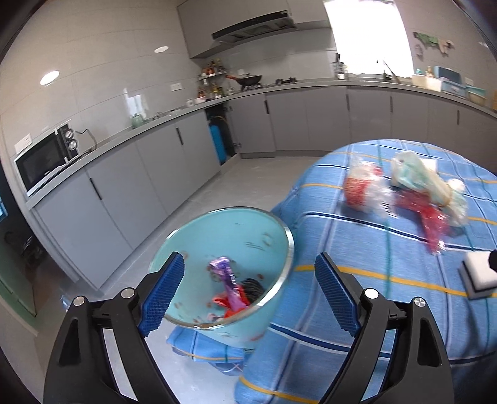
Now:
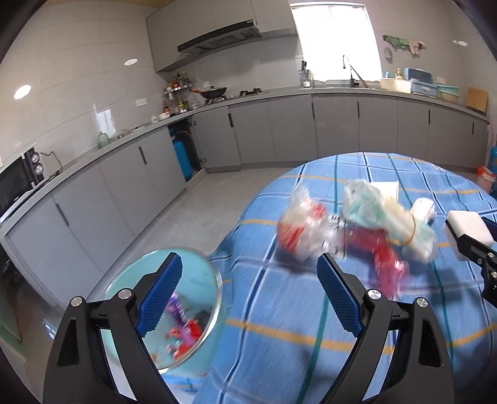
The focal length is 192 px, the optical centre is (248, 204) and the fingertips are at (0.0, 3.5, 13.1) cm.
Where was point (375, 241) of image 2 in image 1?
[420, 202]
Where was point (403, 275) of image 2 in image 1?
[442, 232]
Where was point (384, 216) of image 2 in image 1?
[428, 180]
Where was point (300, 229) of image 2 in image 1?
[366, 183]
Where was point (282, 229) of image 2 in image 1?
[349, 183]
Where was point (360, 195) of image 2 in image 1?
[407, 164]
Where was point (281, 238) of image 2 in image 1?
[348, 191]
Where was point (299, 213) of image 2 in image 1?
[363, 170]
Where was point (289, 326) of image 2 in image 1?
[361, 265]
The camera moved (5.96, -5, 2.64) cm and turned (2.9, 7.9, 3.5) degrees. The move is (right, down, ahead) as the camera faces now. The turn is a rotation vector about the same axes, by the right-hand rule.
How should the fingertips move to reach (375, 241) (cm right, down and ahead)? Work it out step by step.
Match in image 1: (420, 202)
Lens distortion: too large to triangulate
Depth ~ 19.1 cm
Right of the camera ~ 15.1 cm
Down from the camera ~ 4.4 cm
Offset = (right, down, depth) - fingertips = (15.1, 4.4, 19.1) - (0.0, 3.5, 13.1) = (15.1, 0.9, 6.0) cm
Would the fingertips close on that exact spot? no
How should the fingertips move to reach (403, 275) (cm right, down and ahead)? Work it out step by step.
Match in image 1: (442, 232)
Lens distortion: too large to triangulate
Depth ~ 14.8 cm
Right of the camera ~ 16.8 cm
Down from the camera ~ 7.8 cm
Offset = (right, down, depth) - fingertips = (16.8, 7.8, 14.8) - (0.0, 3.5, 13.1) = (16.8, 4.3, 1.7) cm
Would the fingertips close on that exact spot? no
